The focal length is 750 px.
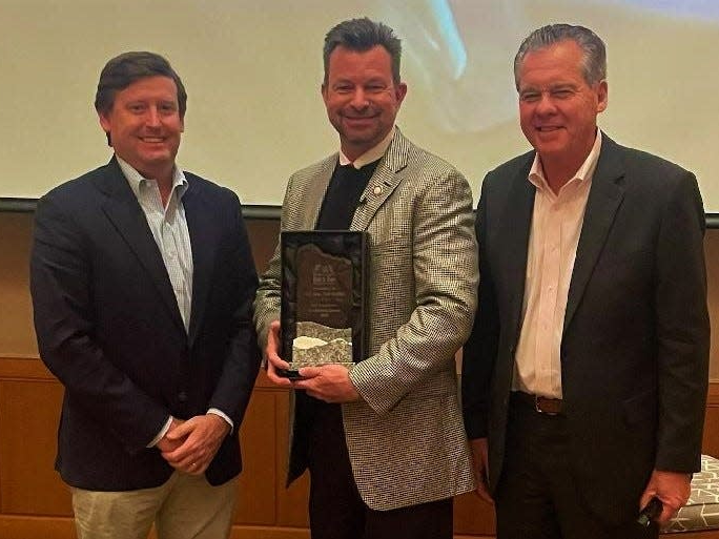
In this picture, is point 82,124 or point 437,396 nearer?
point 437,396

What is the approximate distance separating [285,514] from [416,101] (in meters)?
1.57

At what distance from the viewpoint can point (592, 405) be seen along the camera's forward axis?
1496 millimetres

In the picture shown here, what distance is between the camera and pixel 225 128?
8.62ft

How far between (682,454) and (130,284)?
119 centimetres

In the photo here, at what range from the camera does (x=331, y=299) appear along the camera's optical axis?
1.55m

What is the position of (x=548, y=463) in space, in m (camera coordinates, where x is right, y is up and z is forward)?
(0.39, -0.41, 1.57)

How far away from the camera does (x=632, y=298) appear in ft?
4.81

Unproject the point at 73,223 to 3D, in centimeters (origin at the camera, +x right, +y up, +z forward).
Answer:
(-61, 10, 160)

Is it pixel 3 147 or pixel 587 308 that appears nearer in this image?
pixel 587 308

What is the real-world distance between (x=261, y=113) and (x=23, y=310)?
116cm

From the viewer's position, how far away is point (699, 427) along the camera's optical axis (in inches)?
58.4

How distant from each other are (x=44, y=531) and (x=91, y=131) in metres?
1.51

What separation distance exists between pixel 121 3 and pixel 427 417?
6.13ft

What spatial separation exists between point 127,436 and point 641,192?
118 cm

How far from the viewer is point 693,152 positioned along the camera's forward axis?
2.45 meters

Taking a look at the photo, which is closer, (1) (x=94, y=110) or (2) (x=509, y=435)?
(2) (x=509, y=435)

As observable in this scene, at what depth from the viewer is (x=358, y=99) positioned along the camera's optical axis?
159 centimetres

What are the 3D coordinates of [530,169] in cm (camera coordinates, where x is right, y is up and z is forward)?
(38, 22, 167)

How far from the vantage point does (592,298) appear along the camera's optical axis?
148cm

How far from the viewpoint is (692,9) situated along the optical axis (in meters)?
2.39
